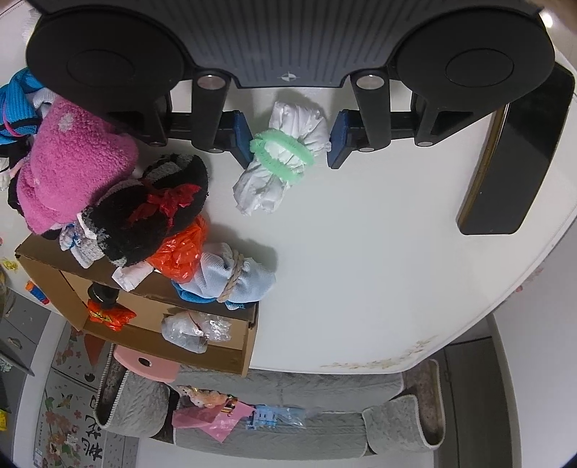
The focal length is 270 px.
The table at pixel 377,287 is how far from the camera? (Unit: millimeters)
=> about 270 millimetres
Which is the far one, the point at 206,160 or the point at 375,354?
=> the point at 375,354
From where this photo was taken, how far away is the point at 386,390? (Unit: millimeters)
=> about 1004 millimetres
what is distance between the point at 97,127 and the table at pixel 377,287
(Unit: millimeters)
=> about 278 millimetres
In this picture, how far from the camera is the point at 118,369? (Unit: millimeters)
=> about 885 millimetres
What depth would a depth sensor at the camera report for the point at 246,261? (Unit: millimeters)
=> about 211 millimetres
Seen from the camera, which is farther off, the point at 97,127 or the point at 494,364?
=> the point at 494,364
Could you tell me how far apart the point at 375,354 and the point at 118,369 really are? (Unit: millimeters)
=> about 1097 millimetres
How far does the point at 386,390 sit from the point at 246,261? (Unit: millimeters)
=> about 1183 millimetres
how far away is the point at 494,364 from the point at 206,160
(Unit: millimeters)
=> about 2512 millimetres
